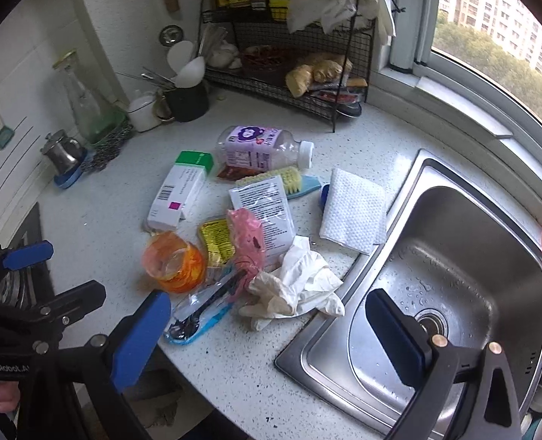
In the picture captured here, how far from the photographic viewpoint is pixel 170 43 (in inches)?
14.35

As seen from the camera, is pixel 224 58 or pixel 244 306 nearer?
pixel 244 306

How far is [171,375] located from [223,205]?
2.678ft

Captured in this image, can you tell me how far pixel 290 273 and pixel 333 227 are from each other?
0.090 m

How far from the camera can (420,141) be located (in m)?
0.351

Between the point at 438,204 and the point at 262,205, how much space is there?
12.35 inches

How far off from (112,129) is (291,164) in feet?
1.531

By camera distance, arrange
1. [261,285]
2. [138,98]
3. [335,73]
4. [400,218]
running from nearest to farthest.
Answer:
1. [261,285]
2. [400,218]
3. [335,73]
4. [138,98]

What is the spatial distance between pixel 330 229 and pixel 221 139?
0.629 ft

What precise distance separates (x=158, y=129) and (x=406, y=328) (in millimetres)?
533

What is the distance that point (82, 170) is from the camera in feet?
1.313

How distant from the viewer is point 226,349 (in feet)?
0.711

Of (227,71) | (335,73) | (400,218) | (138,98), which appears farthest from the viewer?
(227,71)

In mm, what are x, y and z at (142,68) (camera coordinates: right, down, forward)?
(-294, -349, 384)

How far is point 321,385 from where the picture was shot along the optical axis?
185mm

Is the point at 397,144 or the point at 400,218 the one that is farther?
the point at 397,144

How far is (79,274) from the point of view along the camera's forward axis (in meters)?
0.275

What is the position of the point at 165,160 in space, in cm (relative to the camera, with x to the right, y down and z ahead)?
(-19.2, -10.9, 37.7)

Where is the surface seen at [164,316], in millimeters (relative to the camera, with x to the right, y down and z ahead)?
(-51, 46, 95)

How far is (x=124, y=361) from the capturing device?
0.059m

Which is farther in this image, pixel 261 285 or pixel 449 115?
pixel 449 115

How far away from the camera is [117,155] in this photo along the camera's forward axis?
40.8 cm

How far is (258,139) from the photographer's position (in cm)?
29.7
